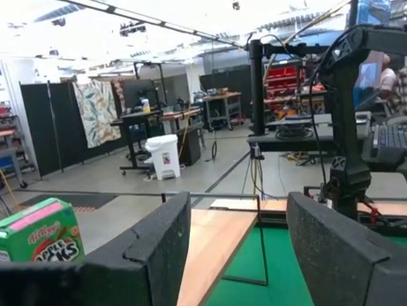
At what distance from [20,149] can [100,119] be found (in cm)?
142.6

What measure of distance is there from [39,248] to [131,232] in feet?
0.888

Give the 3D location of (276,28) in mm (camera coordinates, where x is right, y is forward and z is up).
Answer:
(1358, 5231, 2294)

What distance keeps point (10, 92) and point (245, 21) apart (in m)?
4.212

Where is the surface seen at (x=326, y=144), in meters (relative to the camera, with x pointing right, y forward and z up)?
(0.448, 1.018, 0.030)

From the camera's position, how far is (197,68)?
5.624 metres

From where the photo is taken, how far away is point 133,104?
4.412 m

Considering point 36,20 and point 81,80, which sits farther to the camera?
point 81,80

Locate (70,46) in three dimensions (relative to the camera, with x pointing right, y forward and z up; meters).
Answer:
(-2.362, 5.165, 1.900)

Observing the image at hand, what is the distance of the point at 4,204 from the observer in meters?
3.492

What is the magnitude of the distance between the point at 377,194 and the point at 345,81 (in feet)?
8.697

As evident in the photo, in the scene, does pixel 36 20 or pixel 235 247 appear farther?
pixel 36 20

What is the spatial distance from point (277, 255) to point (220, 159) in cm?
405.9

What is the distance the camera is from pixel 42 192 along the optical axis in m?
4.293

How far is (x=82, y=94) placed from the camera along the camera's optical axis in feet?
17.548

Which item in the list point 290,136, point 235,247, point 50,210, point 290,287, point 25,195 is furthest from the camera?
point 25,195

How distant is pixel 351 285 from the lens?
64 millimetres

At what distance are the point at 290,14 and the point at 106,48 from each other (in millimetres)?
3398

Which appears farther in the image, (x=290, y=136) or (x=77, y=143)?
(x=77, y=143)

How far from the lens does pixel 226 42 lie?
5.381 meters

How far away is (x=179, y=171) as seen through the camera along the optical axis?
436.0 centimetres

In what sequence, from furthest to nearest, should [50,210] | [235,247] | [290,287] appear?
[290,287], [235,247], [50,210]

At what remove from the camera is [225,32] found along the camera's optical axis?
211.25 inches
